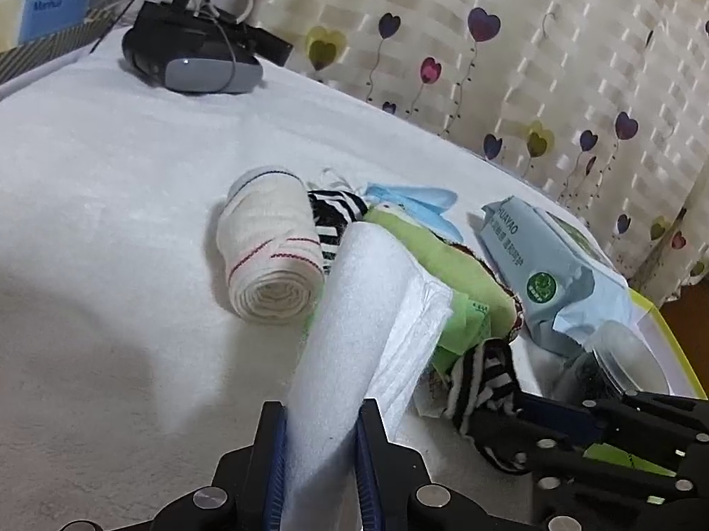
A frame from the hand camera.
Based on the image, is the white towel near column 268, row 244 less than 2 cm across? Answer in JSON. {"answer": false}
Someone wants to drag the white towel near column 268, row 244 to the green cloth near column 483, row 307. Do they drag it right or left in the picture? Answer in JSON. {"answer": "right"}
